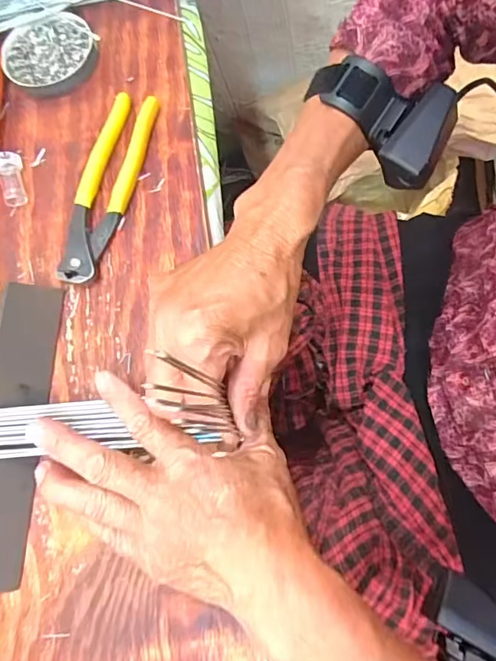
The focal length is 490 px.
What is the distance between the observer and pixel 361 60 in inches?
11.08

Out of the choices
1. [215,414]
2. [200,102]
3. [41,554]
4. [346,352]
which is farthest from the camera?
[346,352]

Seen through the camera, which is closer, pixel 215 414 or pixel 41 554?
pixel 215 414

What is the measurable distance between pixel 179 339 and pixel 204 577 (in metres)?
0.14

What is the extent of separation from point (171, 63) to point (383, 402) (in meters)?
0.37

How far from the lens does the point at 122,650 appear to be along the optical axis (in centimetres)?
33.1

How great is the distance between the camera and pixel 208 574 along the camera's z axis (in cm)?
29.7

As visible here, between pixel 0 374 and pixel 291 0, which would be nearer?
pixel 0 374

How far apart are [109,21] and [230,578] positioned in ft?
1.50

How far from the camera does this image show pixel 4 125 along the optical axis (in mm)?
429

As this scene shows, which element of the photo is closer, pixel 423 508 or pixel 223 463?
pixel 223 463

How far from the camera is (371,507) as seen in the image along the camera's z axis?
46.1cm

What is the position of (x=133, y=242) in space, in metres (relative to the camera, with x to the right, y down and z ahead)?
(-0.088, -0.070, 0.384)

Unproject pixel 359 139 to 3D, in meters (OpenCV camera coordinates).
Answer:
(0.072, -0.124, 0.295)

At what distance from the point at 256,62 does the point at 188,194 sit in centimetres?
69.1

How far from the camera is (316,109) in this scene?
29.4 centimetres

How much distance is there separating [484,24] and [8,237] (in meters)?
0.38

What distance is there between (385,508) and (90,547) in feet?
0.79

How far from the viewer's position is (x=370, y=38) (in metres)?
0.28

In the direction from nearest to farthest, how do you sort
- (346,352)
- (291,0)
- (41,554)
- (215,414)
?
(215,414) → (41,554) → (346,352) → (291,0)

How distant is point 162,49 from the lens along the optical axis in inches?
16.56

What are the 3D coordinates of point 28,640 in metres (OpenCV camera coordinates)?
(-0.131, 0.186, 0.344)

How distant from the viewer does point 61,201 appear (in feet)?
1.33
